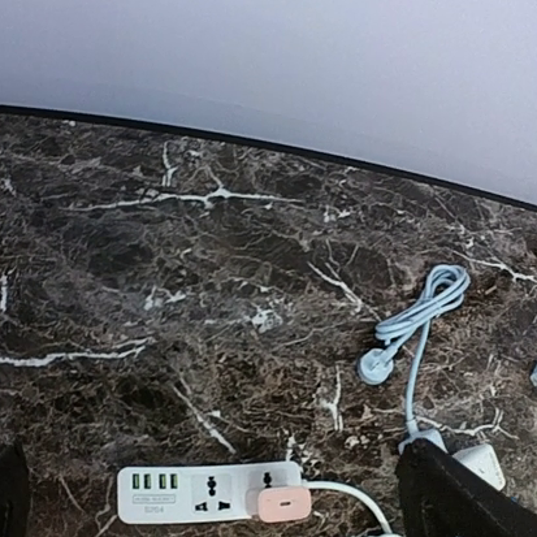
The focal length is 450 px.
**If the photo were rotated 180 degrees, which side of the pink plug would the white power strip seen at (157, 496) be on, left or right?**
right

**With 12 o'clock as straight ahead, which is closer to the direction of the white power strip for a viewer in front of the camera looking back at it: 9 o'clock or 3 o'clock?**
3 o'clock

